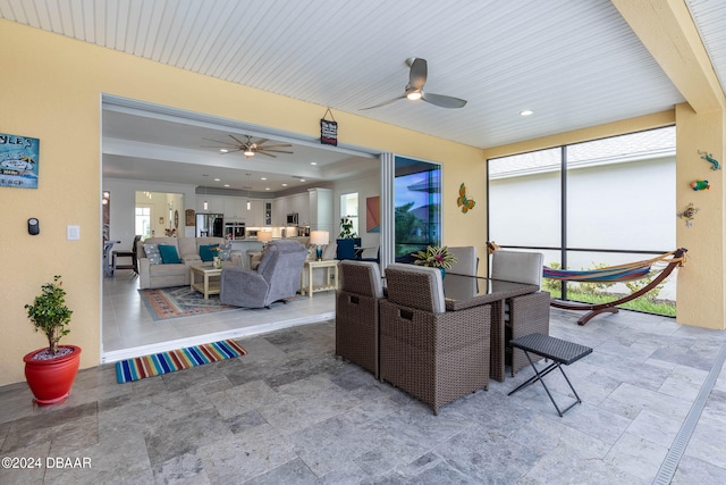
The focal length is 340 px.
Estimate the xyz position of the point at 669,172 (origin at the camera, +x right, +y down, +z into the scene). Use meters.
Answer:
(4.34, -1.00, 4.83)

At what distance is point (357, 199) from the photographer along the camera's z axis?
9125 millimetres

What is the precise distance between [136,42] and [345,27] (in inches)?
70.1

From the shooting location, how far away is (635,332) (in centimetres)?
401

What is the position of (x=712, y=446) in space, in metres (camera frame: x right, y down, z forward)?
(1.96, 1.14, 1.92)

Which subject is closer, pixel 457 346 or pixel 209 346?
pixel 457 346

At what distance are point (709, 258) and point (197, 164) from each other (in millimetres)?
8418

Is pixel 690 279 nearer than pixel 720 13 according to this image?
No

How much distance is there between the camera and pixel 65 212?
282 centimetres

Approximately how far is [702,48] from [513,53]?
4.93 feet

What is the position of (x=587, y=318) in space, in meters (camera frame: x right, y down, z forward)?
(2.87, 0.97, 4.37)

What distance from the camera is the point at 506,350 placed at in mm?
2871

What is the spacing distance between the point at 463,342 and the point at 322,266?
14.5ft

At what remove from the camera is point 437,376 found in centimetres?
221

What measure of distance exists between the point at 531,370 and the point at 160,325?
13.2ft

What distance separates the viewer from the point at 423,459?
5.88 feet

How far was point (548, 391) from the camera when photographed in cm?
236

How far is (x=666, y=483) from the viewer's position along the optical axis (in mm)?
1632

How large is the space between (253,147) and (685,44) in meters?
5.40

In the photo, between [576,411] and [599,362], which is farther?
[599,362]

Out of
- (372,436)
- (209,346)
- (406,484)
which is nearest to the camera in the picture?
(406,484)

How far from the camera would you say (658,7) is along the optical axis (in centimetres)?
206

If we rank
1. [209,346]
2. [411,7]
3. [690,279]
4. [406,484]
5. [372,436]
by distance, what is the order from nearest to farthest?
[406,484], [372,436], [411,7], [209,346], [690,279]
